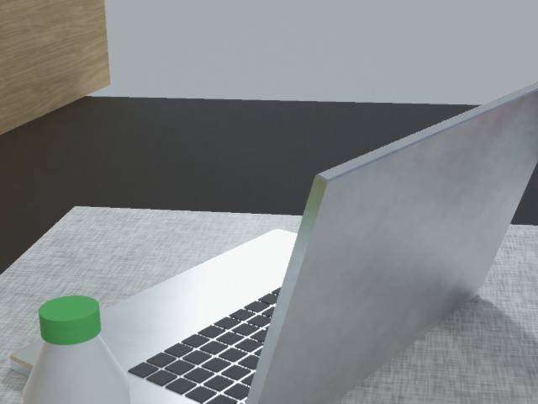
**dist the surface at (388, 125) to the laptop at (343, 274)? Reply in plain English.**
Measured in 3D, the distance from the surface at (388, 125) to the laptop at (343, 274) is 13.2 feet.

**Find the real distance, not the image one, between the surface at (432, 292) and the surface at (392, 204). Reply in plain English.**
In the real scene, the surface at (432, 292) and the surface at (392, 204) are separated by 0.6 feet, point to point.

**Give me the depth of the surface at (392, 204). Reply in plain English.**
The range from the camera to the surface at (392, 204) is 1.8 feet.

